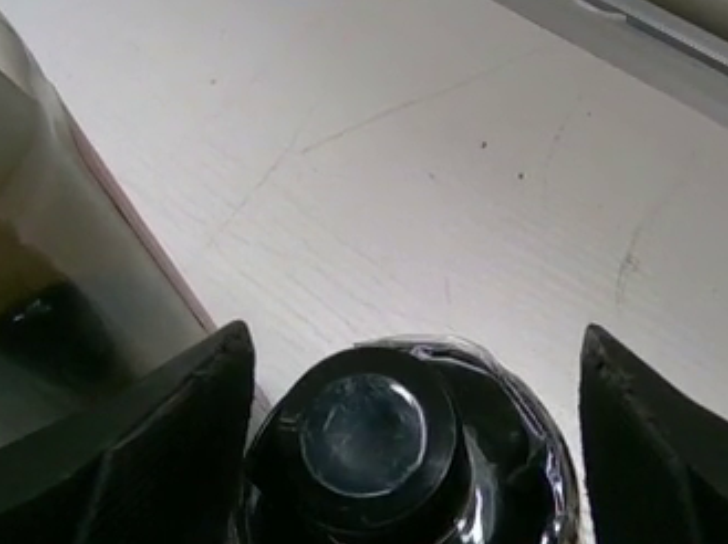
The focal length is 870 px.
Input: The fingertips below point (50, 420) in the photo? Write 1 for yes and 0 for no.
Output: 0
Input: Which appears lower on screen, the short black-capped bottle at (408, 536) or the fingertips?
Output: the short black-capped bottle at (408, 536)
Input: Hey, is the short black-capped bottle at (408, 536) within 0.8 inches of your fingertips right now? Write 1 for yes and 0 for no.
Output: 0
